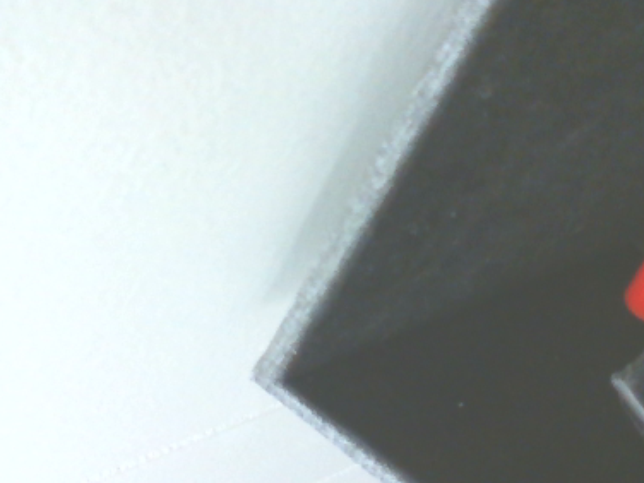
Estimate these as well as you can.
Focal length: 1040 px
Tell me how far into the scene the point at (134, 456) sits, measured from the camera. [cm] ~25.7cm
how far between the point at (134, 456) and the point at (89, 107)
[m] ~0.139m
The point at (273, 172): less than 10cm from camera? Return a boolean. false
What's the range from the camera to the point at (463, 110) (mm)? ~158mm
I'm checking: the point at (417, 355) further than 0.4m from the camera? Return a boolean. false
